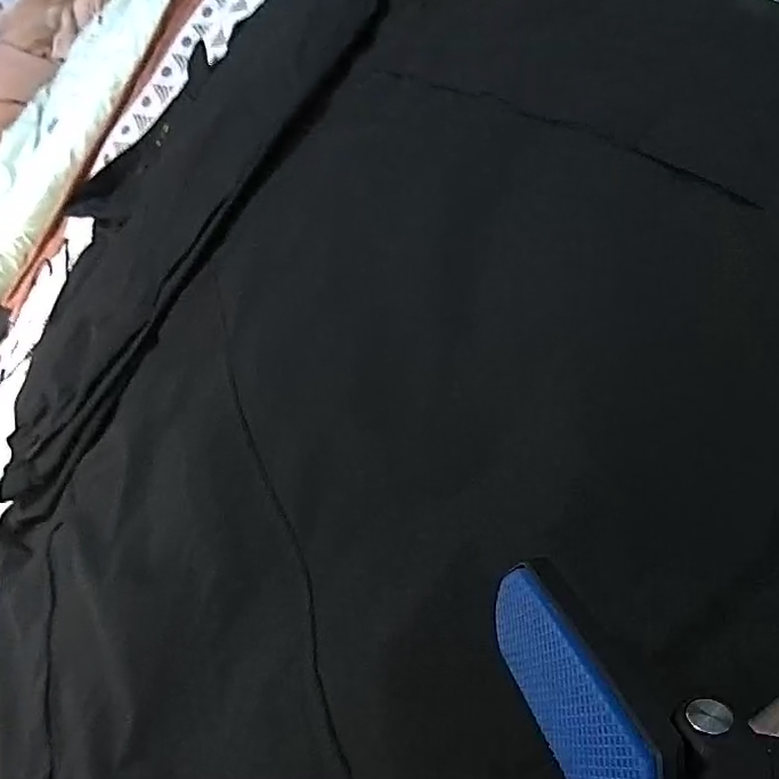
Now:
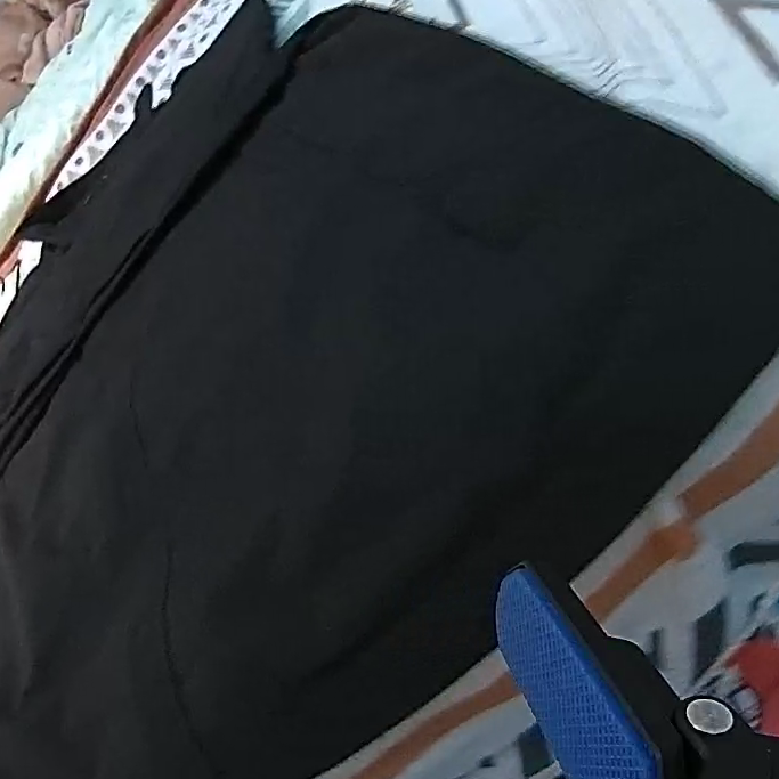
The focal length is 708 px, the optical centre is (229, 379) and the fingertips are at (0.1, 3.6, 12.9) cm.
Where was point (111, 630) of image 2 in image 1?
[235, 686]
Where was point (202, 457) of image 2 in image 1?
[339, 472]
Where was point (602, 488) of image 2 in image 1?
out of view
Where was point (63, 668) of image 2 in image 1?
[174, 727]
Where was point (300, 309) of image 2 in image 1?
[454, 284]
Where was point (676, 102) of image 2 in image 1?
out of view
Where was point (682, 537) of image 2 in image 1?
out of view
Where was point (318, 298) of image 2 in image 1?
[478, 269]
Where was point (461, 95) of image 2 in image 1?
[625, 17]
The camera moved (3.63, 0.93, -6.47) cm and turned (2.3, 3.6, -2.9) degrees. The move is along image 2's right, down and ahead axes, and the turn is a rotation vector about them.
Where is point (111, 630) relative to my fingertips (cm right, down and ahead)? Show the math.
Same point in image 1: (235, 686)
Lens distortion: large, but it has little effect on this depth
With the camera's turn undone = (235, 686) rotated by (-2.3, -3.6, 2.9) degrees = (174, 720)
Shift in y = 720 - 630 = 90 px
Pixels from centre = 720 - 379 = 341 px
Depth = (focal length * move down - pixels from centre * move ahead) / shift = (708 * 0.93 - 341 * (-6.47)) / 90 = (658.44 - (-2206.27)) / 90 = 2864.71 / 90 = 31.8 cm
Right of the camera ≈ -5.6 cm
Down from the camera ≈ 12.0 cm
Offset = (right, down, depth) - fingertips = (-5.6, 12.0, 31.8) - (0.1, 3.6, 12.9) = (-5.7, 8.4, 18.9) cm
Between the fingers? no
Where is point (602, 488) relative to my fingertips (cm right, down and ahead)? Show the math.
Same point in image 1: out of view, so can't triangulate
Estimated depth ≈ 16.5 cm
Right of the camera ≈ 9.8 cm
Down from the camera ≈ 2.9 cm
Offset = (right, down, depth) - fingertips = (9.8, 2.9, 16.5) - (0.1, 3.6, 12.9) = (9.7, -0.7, 3.6) cm
Between the fingers? no
